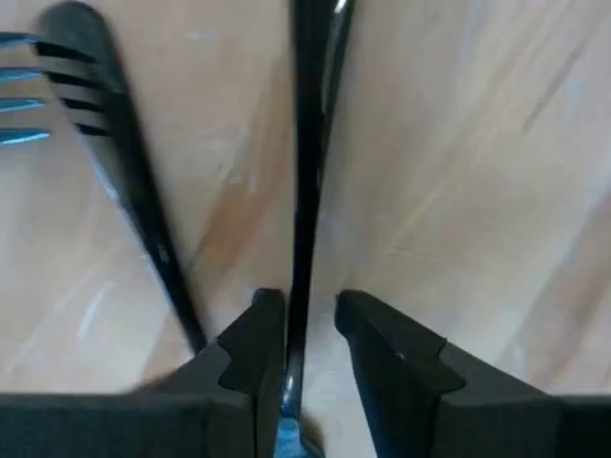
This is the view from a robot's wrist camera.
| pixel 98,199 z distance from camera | 8.7cm. |
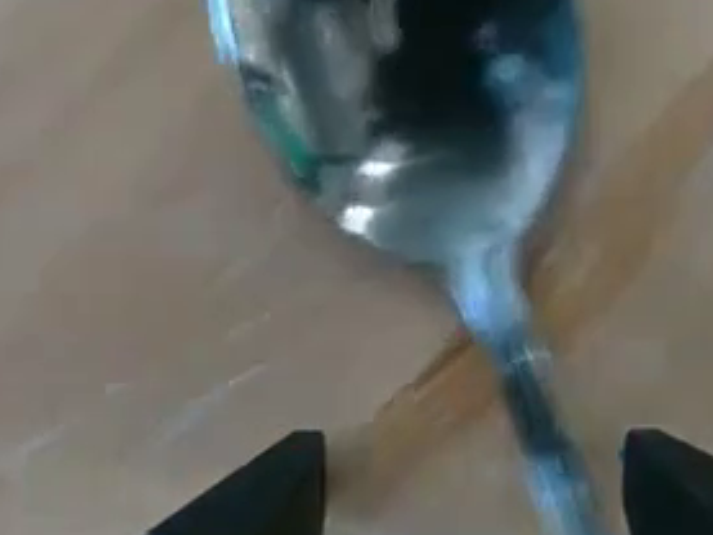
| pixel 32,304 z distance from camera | 10.5cm. |
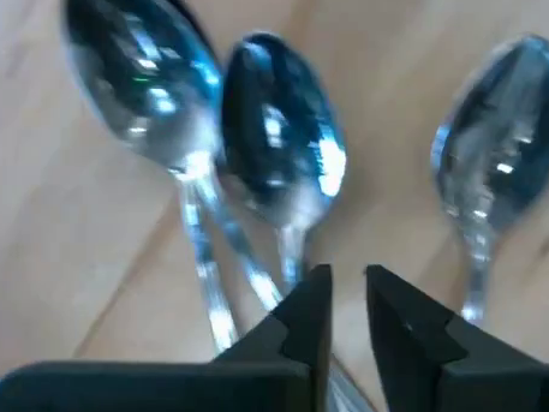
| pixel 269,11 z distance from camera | 12.6cm. |
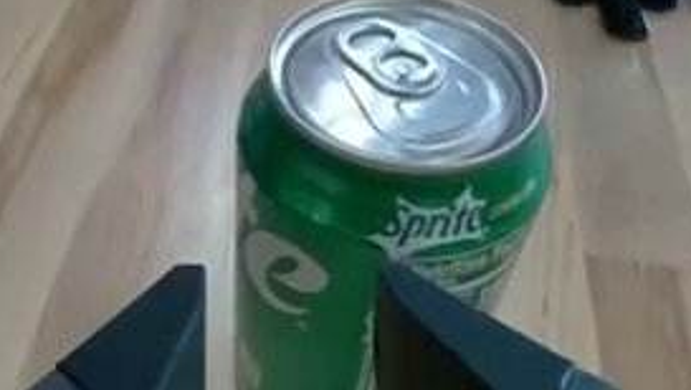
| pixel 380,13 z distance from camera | 17.6cm. |
